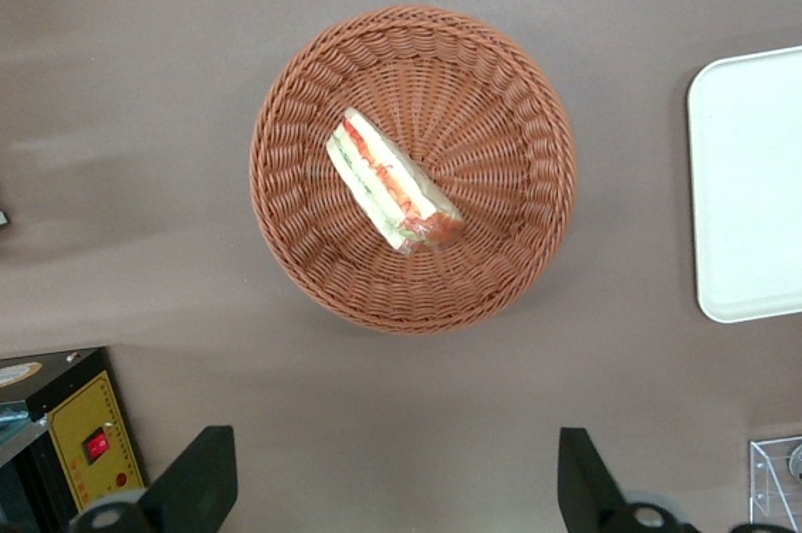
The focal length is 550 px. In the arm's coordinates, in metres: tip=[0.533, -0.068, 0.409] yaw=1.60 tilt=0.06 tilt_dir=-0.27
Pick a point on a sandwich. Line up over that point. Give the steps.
Sandwich: at (392, 182)
Where the gripper would land: (431, 243)
Gap right in the picture ≈ -0.033 m
Gap up in the picture ≈ 0.048 m
Picture right, in the arm's axes = (cos(yaw), sin(yaw)) = (cos(1.60), sin(1.60)) = (-0.029, 1.000)
Picture up, in the arm's axes = (-sin(yaw), cos(yaw)) = (-1.000, -0.029)
Move = gap right × picture right + gap up × picture up = -0.033 × (-0.029, 1.000) + 0.048 × (-1.000, -0.029) = (-0.047, -0.034) m
Target = tip + move = (0.533, -0.068) + (-0.047, -0.034) = (0.486, -0.102) m
Length of the move = √((-0.047)² + (-0.034)²) = 0.058 m
Already lined up (within 0.02 m)? 0.058 ≥ 0.02, so no
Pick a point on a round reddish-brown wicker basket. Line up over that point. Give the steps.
Round reddish-brown wicker basket: at (511, 254)
Where the gripper would land: (431, 243)
Gap right in the picture ≈ 0.074 m
Gap up in the picture ≈ -0.029 m
Picture right, in the arm's axes = (cos(yaw), sin(yaw)) = (cos(1.60), sin(1.60)) = (-0.029, 1.000)
Picture up, in the arm's axes = (-sin(yaw), cos(yaw)) = (-1.000, -0.029)
Move = gap right × picture right + gap up × picture up = 0.074 × (-0.029, 1.000) + (-0.029) × (-1.000, -0.029) = (0.027, 0.075) m
Target = tip + move = (0.533, -0.068) + (0.027, 0.075) = (0.560, 0.007) m
Length of the move = √(0.027² + 0.075²) = 0.080 m
Already lined up (within 0.02 m)? 0.080 ≥ 0.02, so no
